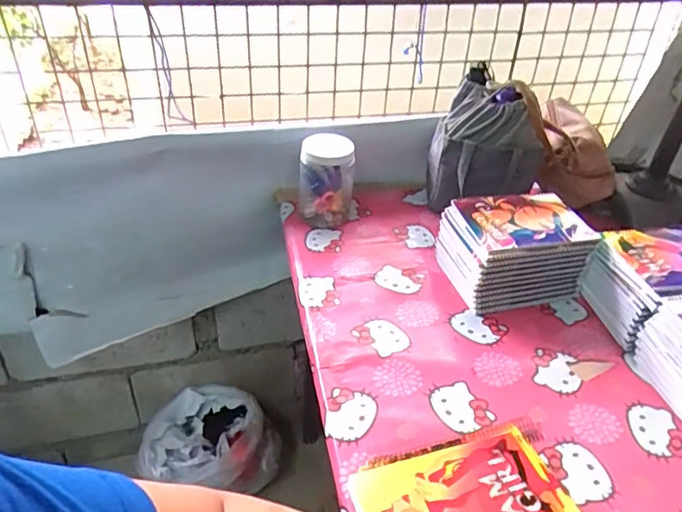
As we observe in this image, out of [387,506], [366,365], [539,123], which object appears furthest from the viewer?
[539,123]

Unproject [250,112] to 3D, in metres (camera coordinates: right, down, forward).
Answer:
(-0.187, -0.297, 1.114)

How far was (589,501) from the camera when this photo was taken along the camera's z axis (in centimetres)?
62.6

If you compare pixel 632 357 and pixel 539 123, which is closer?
pixel 632 357

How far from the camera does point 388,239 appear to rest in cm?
103.0

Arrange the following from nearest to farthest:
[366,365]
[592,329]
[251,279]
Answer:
1. [366,365]
2. [592,329]
3. [251,279]

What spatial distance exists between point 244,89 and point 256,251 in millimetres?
349

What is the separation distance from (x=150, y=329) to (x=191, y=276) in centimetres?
14.5

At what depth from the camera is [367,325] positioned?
832 millimetres

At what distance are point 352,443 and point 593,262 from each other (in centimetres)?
50.0

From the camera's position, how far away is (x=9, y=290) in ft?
3.180

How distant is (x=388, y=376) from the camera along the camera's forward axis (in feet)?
2.485

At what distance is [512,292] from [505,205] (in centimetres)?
15.9

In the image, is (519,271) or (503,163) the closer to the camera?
(519,271)

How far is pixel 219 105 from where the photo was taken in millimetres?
1017

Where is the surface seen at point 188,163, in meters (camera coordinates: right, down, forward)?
(-0.293, -0.179, 1.038)

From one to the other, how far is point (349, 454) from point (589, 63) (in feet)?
3.316

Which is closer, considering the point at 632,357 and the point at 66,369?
the point at 632,357

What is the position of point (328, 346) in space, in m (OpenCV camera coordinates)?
(-0.018, 0.134, 0.797)

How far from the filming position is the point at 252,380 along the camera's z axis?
54.90 inches

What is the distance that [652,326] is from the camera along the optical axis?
764 millimetres

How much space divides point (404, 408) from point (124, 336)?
66.1 cm

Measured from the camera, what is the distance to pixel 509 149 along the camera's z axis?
100.7cm
